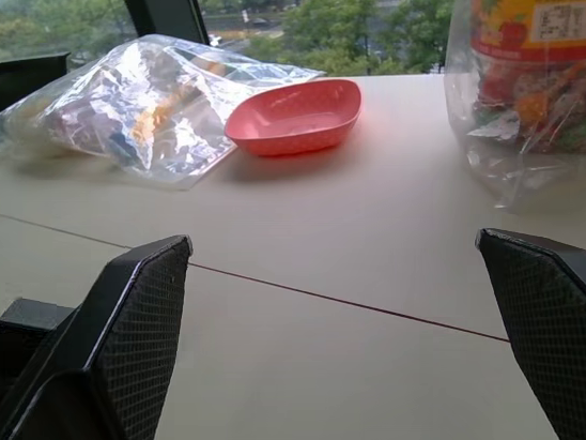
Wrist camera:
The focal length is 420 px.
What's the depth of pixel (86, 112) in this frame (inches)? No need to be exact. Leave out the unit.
21
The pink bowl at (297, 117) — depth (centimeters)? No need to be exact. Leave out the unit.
53
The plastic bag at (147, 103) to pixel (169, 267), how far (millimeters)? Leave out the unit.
516
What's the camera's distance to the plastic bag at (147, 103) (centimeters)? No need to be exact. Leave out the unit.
55
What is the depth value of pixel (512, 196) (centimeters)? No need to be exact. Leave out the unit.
31
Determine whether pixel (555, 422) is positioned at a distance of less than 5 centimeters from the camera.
no
